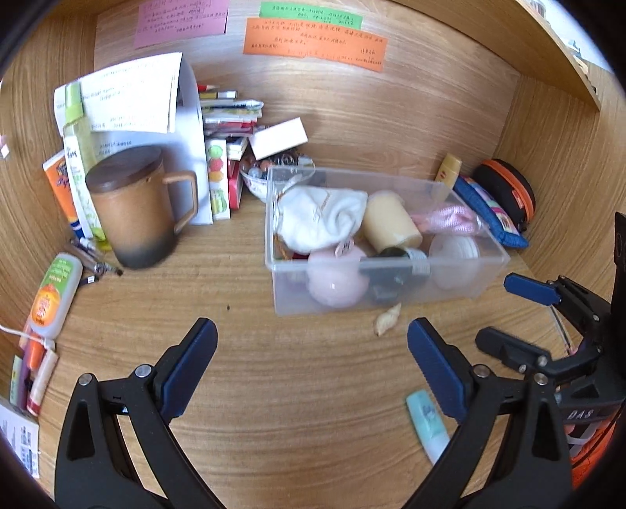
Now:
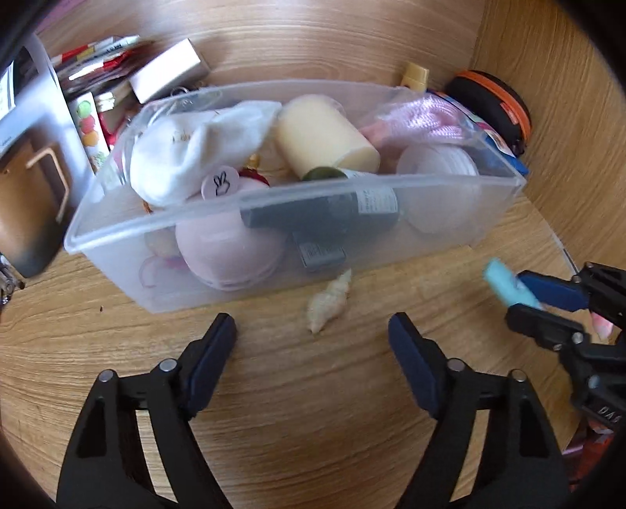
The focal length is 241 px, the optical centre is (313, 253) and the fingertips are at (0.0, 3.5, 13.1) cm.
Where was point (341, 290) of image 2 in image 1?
[395, 314]
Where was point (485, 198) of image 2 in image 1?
[480, 270]
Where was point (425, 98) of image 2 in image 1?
[454, 207]
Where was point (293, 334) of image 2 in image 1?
[367, 335]
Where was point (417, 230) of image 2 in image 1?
[438, 286]
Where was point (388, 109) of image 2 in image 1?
[431, 212]
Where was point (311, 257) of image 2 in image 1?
[379, 294]
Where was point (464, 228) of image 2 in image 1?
[467, 287]
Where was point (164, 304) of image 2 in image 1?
[288, 310]
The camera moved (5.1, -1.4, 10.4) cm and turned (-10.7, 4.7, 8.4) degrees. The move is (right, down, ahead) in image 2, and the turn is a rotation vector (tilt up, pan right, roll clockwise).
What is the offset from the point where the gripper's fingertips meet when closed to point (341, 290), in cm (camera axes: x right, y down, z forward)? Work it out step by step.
Match in image 1: (395, 314)
Lens distortion: too large to triangulate
Depth by eye ≈ 12.9 cm
Right of the camera = (x - centre x) × depth / focal length = (341 - 313) × 12.9 / 241 = 1.5 cm
Down from the camera = (y - centre y) × depth / focal length = (290 - 253) × 12.9 / 241 = 2.0 cm
From the fingertips = (right, down, depth) - fingertips = (1.5, 2.0, 12.9) - (0.0, 3.5, 13.1) = (1.5, -1.5, -0.2) cm
Between the fingers? maybe
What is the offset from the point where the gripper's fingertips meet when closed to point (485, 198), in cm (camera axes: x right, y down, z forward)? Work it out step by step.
Match in image 1: (480, 270)
Lens distortion: too large to triangulate
Depth by eye ≈ 11.9 cm
Right of the camera ≈ 10.7 cm
Down from the camera ≈ -3.4 cm
From the fingertips = (right, down, depth) - fingertips = (10.7, -3.4, 11.9) - (0.0, 3.5, 13.1) = (10.7, -6.9, -1.2) cm
Between the fingers? no
